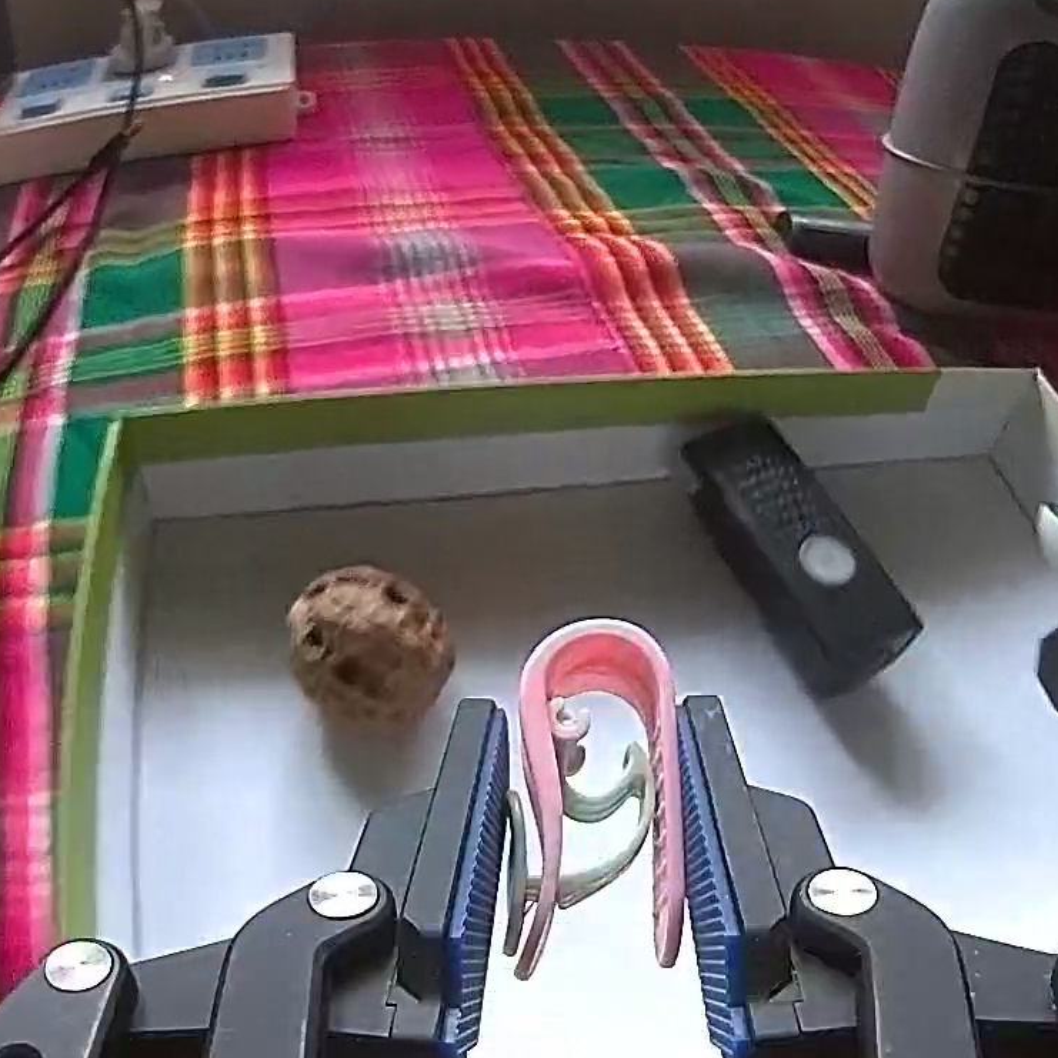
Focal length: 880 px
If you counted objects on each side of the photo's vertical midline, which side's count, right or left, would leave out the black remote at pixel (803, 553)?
Left.
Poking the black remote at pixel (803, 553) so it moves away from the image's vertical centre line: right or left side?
Left.
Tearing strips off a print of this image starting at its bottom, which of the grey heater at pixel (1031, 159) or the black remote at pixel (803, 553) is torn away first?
The black remote.
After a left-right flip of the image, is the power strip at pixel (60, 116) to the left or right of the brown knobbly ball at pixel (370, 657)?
Right.
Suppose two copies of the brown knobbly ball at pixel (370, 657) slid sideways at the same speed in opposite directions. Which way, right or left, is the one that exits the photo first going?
Left.
